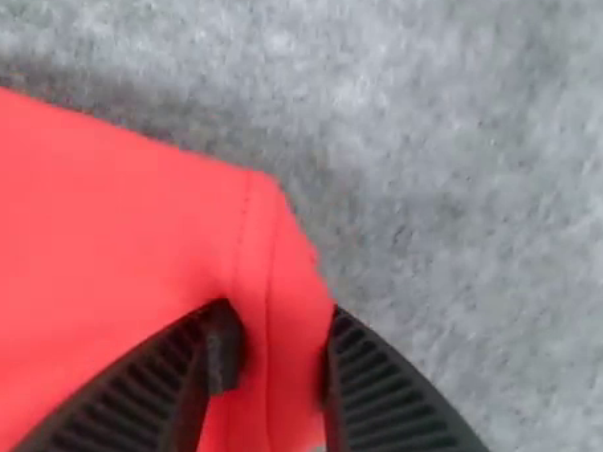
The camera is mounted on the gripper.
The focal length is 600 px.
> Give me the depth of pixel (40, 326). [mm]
About 136 mm.
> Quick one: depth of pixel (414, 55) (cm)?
The depth is 16.5 cm.
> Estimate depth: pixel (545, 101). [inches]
I'd estimate 6.9 in.
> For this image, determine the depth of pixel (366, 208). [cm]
Somewhere near 16.7 cm.
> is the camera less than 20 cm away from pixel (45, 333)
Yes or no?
yes
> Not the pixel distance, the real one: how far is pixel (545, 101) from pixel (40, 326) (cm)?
It's about 14.9 cm.
